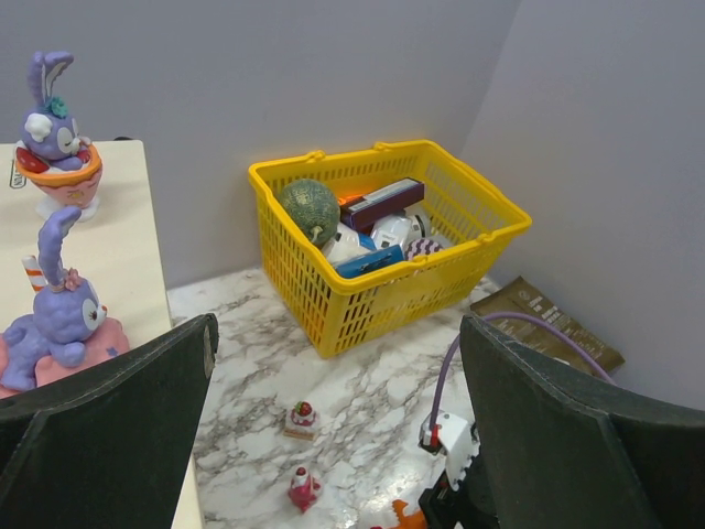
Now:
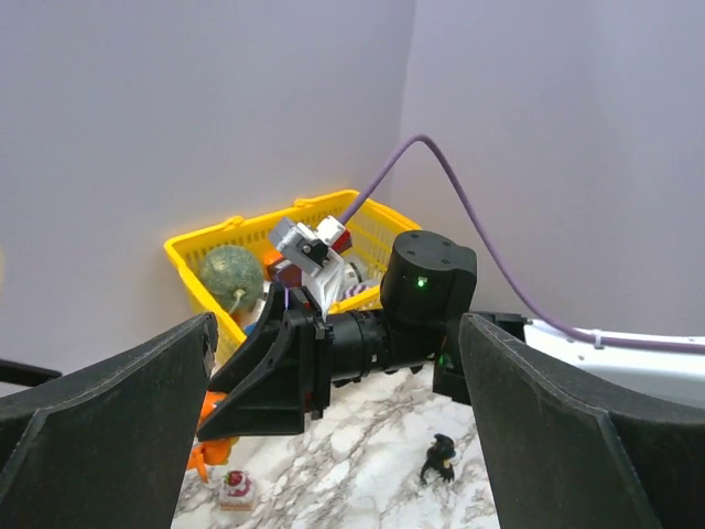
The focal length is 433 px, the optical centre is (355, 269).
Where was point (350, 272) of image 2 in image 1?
[415, 225]
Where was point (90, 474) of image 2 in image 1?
on the gripper
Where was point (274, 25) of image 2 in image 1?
out of view
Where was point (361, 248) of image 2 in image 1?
[429, 201]
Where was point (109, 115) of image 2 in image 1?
[225, 21]
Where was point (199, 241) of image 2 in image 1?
[281, 170]
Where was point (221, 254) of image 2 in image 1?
[305, 187]
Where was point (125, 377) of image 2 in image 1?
on the gripper
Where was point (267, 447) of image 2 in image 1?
[326, 383]
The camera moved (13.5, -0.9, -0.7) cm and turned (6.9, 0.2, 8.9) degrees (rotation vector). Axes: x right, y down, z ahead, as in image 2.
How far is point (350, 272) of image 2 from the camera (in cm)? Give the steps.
Match in image 1: (415, 225)
Lens distortion: small
With the camera's turn undone = (415, 225) rotated by (-6.9, -0.2, -8.9) degrees = (410, 269)
Shift in x = 410 − 350 = 60 px
Pixels from centre = 410 − 355 = 55 px
Depth = (focal length × move right − pixels from centre × move ahead) / shift = (433 × 13.5 − 55 × (-0.7)) / 60 = (5845.5 − (-38.5)) / 60 = 5884 / 60 = 98.1 cm
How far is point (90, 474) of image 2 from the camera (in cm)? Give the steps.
Match in image 1: it moves with the camera, so can't triangulate
Depth by eye ≈ 8.0 cm
